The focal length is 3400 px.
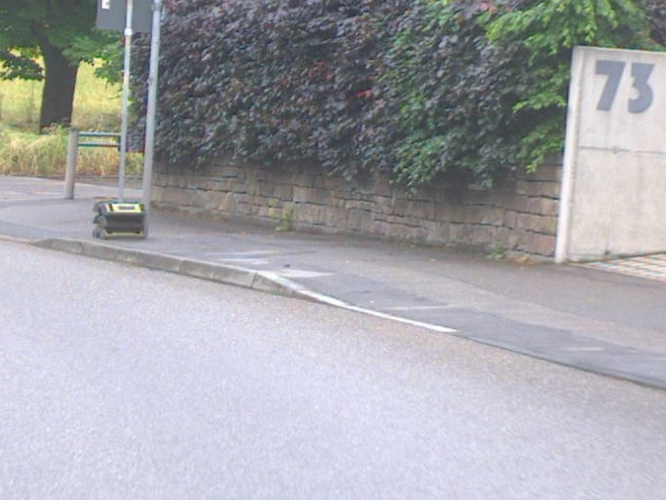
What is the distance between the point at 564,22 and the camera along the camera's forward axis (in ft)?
95.3

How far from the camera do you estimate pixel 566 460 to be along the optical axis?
51.6 ft

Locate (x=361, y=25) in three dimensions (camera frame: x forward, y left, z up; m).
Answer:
(33.11, -0.28, 2.18)

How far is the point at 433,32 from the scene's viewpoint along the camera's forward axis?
31.4m

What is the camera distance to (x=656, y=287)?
88.5 ft

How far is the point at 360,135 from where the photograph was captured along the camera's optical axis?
33.2 metres

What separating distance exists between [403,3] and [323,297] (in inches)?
297

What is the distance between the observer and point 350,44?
33.4 metres

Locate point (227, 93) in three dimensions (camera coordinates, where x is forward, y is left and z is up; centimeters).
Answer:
(3783, 118, 173)

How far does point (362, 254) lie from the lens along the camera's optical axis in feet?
100

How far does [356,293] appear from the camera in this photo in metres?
26.5

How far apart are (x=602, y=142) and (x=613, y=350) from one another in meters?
7.05

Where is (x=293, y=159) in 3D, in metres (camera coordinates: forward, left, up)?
(35.35, 0.41, 0.94)

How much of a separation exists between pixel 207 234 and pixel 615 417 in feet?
56.5

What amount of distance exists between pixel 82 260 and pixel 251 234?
2.90 m

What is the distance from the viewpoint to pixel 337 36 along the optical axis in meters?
33.5
